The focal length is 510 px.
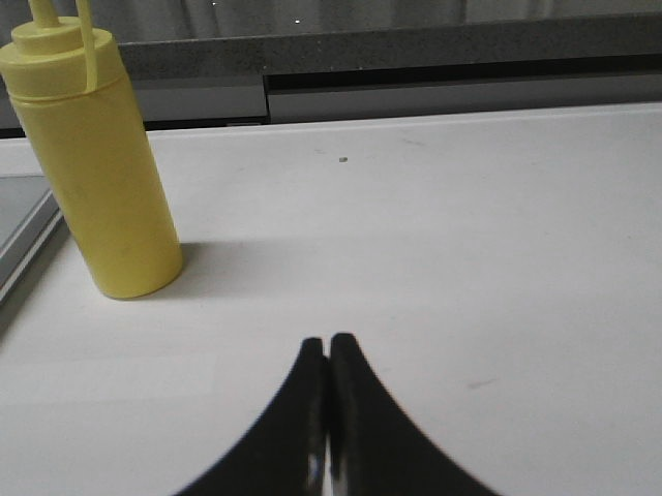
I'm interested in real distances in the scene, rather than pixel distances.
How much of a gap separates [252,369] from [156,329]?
2.95 inches

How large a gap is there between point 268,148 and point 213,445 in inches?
13.10

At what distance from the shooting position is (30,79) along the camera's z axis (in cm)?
26.0

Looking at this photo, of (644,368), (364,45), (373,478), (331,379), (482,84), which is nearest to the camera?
(373,478)

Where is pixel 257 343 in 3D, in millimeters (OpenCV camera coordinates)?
(-44, 66, 315)

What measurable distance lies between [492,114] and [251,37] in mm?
267

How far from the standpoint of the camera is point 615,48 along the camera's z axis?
1.662 feet

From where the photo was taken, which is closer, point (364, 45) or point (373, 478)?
point (373, 478)

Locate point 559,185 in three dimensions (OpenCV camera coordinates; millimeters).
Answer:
(196, -43, 435)

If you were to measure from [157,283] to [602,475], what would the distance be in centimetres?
28.2

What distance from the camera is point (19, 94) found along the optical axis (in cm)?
26.6

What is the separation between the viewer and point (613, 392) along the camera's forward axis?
0.886 feet

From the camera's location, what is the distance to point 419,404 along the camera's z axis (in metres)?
0.272

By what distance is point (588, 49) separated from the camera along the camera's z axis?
50.7cm

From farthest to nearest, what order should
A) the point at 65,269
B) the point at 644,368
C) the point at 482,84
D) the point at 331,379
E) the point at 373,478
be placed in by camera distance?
the point at 482,84 > the point at 65,269 > the point at 644,368 > the point at 331,379 > the point at 373,478

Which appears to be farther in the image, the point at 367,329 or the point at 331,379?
the point at 367,329

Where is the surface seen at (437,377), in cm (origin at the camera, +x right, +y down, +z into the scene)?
(6.1, 7.9, 28.5)

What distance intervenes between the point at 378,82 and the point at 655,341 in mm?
375

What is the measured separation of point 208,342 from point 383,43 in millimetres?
347

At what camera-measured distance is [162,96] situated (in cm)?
56.3

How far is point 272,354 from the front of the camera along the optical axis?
0.306 m

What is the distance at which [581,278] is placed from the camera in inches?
13.44

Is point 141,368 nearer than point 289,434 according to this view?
No
